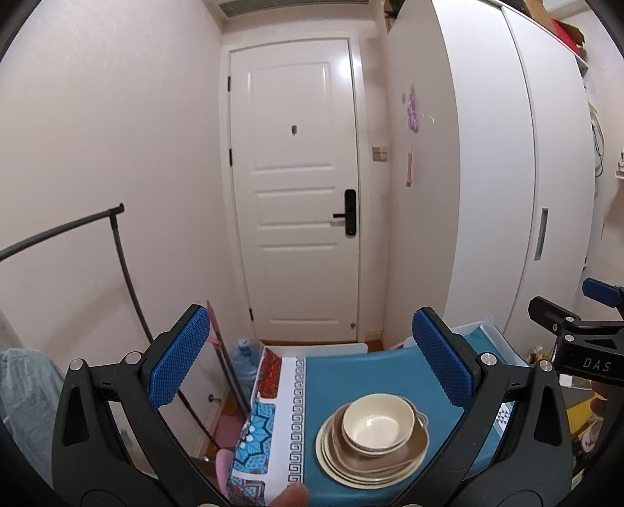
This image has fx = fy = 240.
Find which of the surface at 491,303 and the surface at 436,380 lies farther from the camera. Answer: surface at 491,303
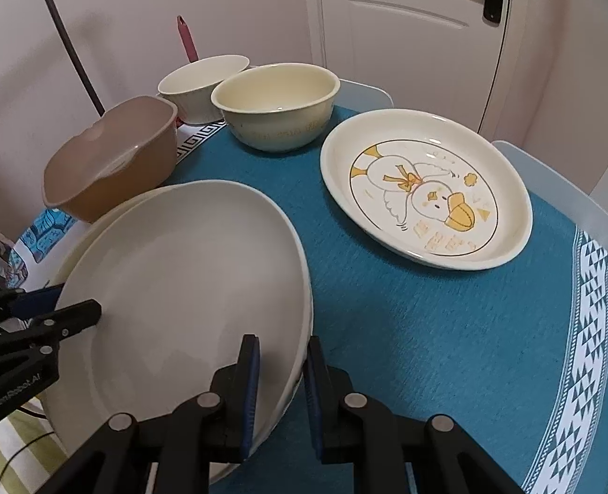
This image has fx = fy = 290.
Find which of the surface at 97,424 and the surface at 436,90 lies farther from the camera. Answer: surface at 436,90
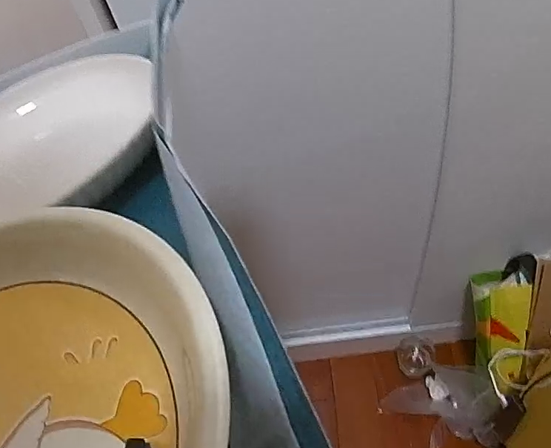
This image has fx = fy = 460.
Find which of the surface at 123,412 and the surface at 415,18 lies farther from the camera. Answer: surface at 415,18
